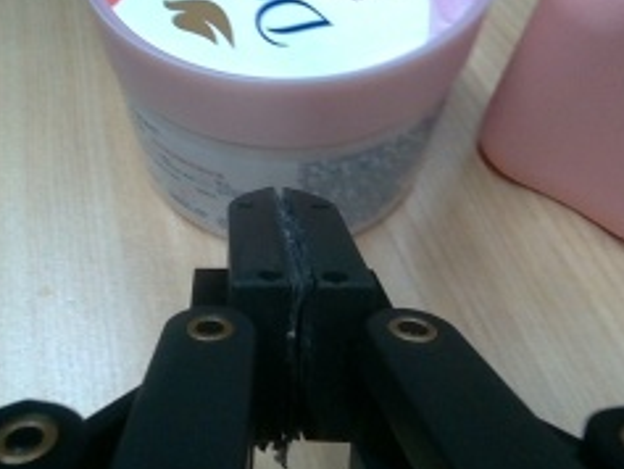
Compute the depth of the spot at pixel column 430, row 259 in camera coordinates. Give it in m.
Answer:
Estimated at 0.170 m.
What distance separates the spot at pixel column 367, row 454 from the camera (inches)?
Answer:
3.0 in from the camera.
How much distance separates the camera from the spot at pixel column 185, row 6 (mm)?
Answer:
Around 118 mm.
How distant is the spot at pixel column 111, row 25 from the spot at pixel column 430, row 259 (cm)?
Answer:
Somewhere around 10.7 cm.
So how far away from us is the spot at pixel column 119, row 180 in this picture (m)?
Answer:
It's about 0.176 m away.
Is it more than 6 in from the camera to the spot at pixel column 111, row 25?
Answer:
no
